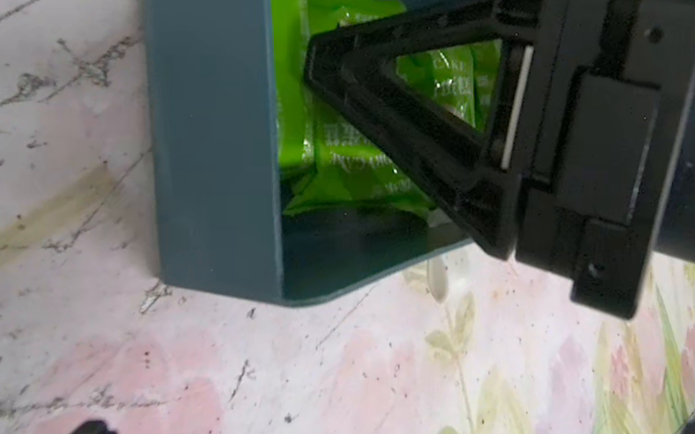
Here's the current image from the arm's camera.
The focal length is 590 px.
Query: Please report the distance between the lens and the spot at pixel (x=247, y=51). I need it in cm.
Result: 13.3 cm from the camera.
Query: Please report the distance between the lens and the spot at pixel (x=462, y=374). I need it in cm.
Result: 27.4 cm from the camera.
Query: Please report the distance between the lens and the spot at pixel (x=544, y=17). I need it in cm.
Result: 12.8 cm from the camera.
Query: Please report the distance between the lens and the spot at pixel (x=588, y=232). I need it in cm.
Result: 13.0 cm from the camera.
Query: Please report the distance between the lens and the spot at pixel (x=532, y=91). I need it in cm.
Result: 13.2 cm from the camera.
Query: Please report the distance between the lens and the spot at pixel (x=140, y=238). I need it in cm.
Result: 17.6 cm from the camera.
